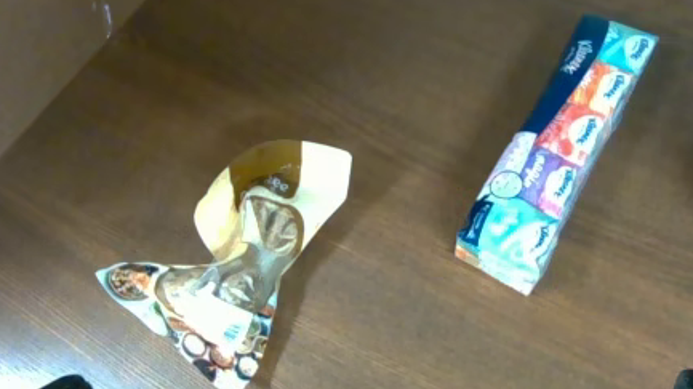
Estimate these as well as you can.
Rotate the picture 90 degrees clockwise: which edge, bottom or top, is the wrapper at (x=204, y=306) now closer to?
top
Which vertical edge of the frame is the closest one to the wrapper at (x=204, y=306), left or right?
left
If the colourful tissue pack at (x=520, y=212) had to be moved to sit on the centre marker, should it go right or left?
left
